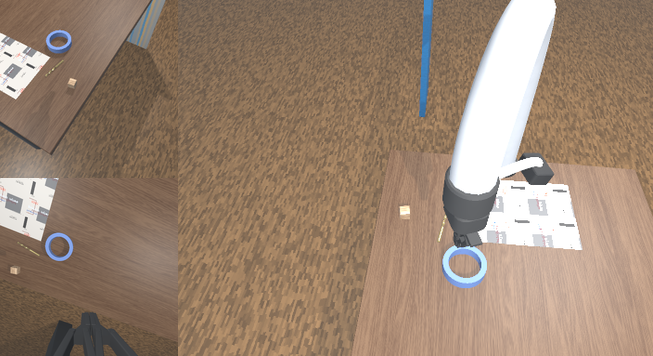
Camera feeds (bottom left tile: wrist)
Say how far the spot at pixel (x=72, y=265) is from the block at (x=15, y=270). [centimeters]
about 22.5 centimeters
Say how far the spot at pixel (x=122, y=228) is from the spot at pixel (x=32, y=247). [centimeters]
about 34.7 centimeters
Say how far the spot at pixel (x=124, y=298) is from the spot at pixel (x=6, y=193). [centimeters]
about 60.5 centimeters
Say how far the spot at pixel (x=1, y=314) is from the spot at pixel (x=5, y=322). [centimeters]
about 16.0 centimeters
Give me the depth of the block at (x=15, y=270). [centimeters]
about 35.7 centimeters
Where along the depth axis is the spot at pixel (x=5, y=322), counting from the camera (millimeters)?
about 1405 millimeters
